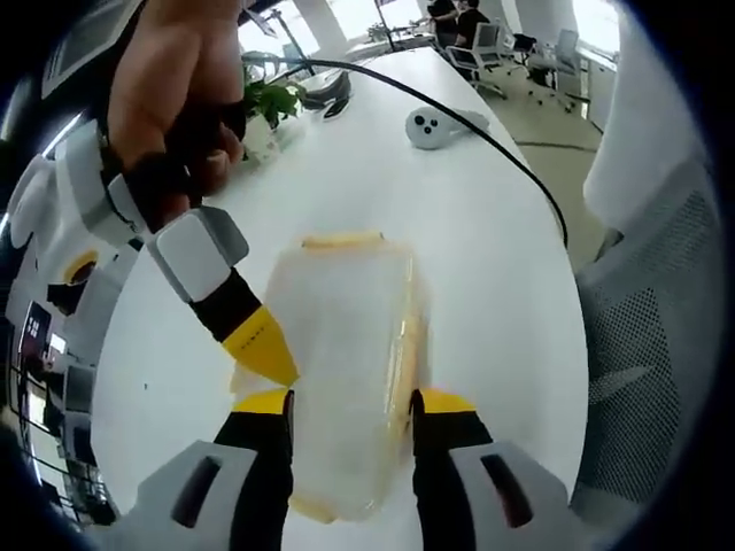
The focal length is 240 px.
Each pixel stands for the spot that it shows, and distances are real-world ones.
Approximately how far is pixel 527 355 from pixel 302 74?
6.864 ft

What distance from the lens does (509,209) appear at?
221 mm

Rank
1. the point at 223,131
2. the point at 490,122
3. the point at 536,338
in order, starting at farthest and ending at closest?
the point at 490,122 → the point at 536,338 → the point at 223,131

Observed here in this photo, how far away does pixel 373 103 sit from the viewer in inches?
19.23

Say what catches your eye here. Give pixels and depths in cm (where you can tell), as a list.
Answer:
- white table (494, 264): 20.0 cm
- black cable (517, 161)
- potted plant (270, 103): 41.6 cm
- clear plastic container (339, 316)
- yellow latch (341, 241)
- yellow strip (404, 355)

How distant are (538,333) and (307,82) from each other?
1.521 m

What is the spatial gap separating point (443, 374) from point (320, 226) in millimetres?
225

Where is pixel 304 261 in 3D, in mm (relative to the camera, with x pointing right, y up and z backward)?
(-69, 20, -281)

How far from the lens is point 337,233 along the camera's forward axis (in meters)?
0.286

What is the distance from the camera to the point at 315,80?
955 millimetres

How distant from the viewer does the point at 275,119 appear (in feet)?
1.524

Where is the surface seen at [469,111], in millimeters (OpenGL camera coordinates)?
(167, 262, -290)

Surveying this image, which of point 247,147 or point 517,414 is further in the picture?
point 247,147

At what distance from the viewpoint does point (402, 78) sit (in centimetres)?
56.9

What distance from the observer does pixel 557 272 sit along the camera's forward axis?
17.1cm

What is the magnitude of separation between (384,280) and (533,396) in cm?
16.9

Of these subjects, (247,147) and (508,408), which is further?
(247,147)

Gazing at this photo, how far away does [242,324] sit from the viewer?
0.089 m
